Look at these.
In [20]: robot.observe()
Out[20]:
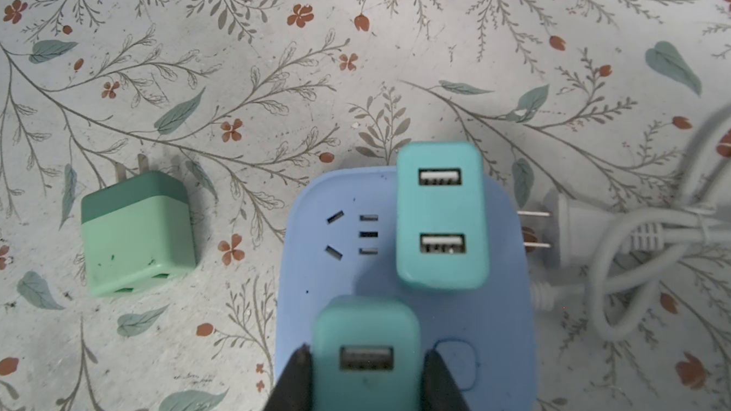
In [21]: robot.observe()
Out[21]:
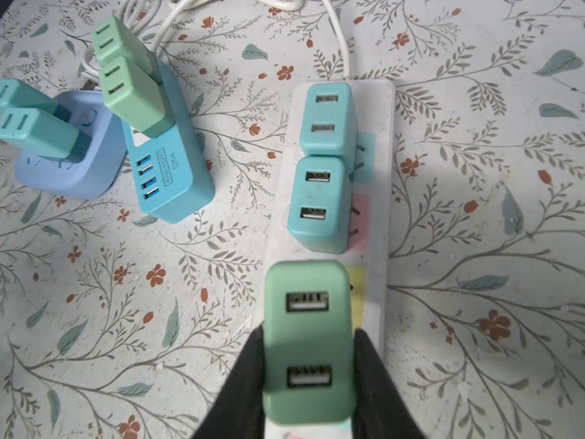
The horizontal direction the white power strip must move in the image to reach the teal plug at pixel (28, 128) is left.
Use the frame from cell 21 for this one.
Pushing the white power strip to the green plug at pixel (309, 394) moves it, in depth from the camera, closer
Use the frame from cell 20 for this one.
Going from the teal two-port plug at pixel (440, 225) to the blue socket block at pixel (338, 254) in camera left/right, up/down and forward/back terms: 3.2 cm left, 1.9 cm down and 4.5 cm forward.
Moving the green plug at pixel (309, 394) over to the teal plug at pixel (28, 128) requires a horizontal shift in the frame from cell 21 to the left.
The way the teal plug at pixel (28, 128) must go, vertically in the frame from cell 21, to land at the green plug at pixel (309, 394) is down.
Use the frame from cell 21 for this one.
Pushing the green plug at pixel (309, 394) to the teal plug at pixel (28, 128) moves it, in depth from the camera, farther
